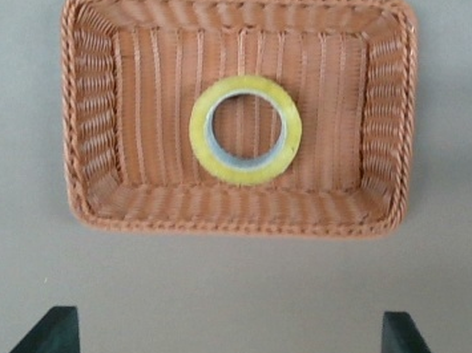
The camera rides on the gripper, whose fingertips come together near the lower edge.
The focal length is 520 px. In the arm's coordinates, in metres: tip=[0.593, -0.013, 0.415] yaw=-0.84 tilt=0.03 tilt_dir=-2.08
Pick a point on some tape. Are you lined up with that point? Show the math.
Tape: at (241, 171)
Spot straight below the gripper: (252, 157)
Offset right in the picture ≈ -0.011 m
Offset up in the picture ≈ -0.011 m
Picture right, in the arm's axes = (cos(yaw), sin(yaw)) = (cos(-0.84), sin(-0.84)) = (0.667, -0.745)
Picture up, in the arm's axes = (-sin(yaw), cos(yaw)) = (0.745, 0.667)
Move = offset right · picture right + offset up · picture up = -0.011 · (0.667, -0.745) + (-0.011) · (0.745, 0.667) = (-0.016, 0.001) m
New position = tip + move = (0.593, -0.013) + (-0.016, 0.001) = (0.577, -0.012) m
Distance to move = √((-0.016)² + 0.001²) = 0.016 m
Lined up (within 0.02 m)? 0.016 < 0.02, so yes
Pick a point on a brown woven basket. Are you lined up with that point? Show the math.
Brown woven basket: at (146, 47)
Spot straight below the gripper: (252, 157)
Offset right in the picture ≈ -0.112 m
Offset up in the picture ≈ 0.123 m
Picture right, in the arm's axes = (cos(yaw), sin(yaw)) = (cos(-0.84), sin(-0.84)) = (0.667, -0.745)
Picture up, in the arm's axes = (-sin(yaw), cos(yaw)) = (0.745, 0.667)
Move = offset right · picture right + offset up · picture up = -0.112 · (0.667, -0.745) + 0.123 · (0.745, 0.667) = (0.017, 0.165) m
New position = tip + move = (0.593, -0.013) + (0.017, 0.165) = (0.610, 0.152) m
Distance to move = √(0.017² + 0.165²) = 0.166 m
Lined up (within 0.02 m)? 0.166 ≥ 0.02, so no
